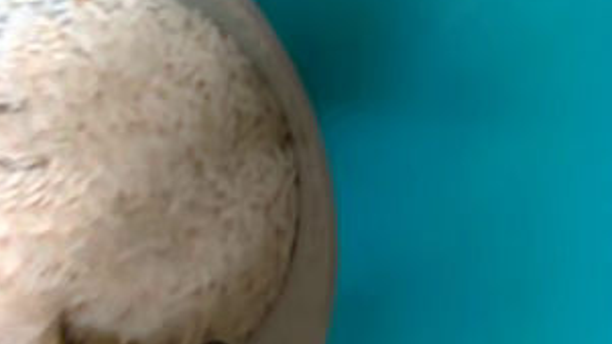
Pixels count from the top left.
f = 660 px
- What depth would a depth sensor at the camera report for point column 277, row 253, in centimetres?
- about 15.0cm
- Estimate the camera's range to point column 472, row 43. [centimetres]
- about 14.4cm
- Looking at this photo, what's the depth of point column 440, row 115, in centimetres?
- about 14.8cm
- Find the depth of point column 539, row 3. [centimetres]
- about 14.0cm
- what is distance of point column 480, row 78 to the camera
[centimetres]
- about 14.5cm
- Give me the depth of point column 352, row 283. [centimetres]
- about 15.8cm
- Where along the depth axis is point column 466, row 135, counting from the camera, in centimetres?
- about 14.8cm
